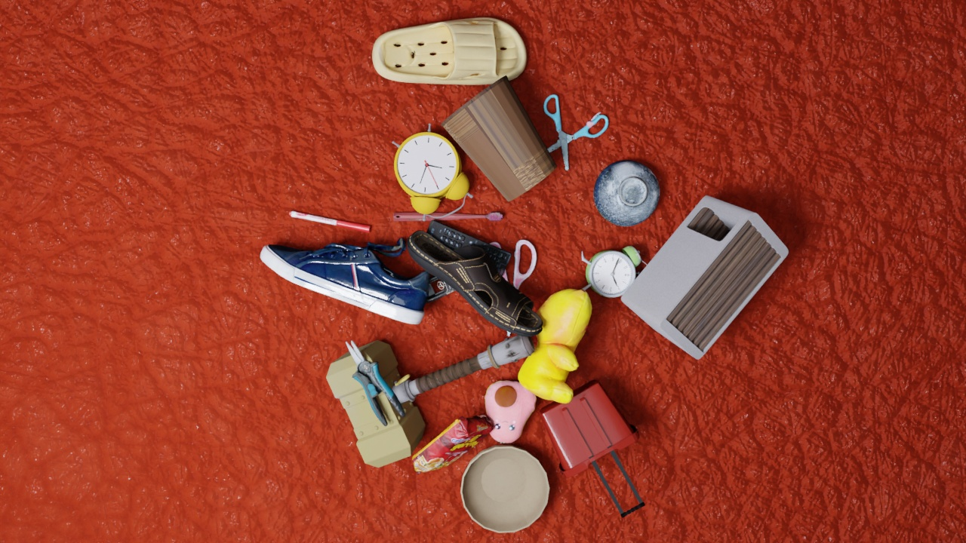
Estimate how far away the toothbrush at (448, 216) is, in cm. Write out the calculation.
Opposite edges: (393, 216), (503, 216)
Actual size across the line of sight ≈ 19.1 cm
Size in the image = 503 − 393 = 110 px
Focal length ≈ 690 px
Distance = focal length × actual size / size in the image = 690 × 19.1 / 110 = 119.8 cm
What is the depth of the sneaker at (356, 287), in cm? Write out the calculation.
Opposite edges: (264, 246), (426, 303)
Actual size across the line of sight ≈ 28.6 cm
Size in the image = √((426 − 264)² + (303 − 246)²) = 172 px
Distance = focal length × actual size / size in the image = 690 × 28.6 / 172 = 114.7 cm
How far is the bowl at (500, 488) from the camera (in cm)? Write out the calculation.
Opposite edges: (460, 488), (549, 488)
Actual size across the line of sight ≈ 15.5 cm
Size in the image = 549 − 460 = 89 px
Distance = focal length × actual size / size in the image = 690 × 15.5 / 89 = 120.2 cm
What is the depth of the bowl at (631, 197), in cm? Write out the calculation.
Opposite edges: (593, 193), (660, 193)
Actual size across the line of sight ≈ 11.3 cm
Size in the image = 660 − 593 = 67 px
Distance = focal length × actual size / size in the image = 690 × 11.3 / 67 = 116.4 cm
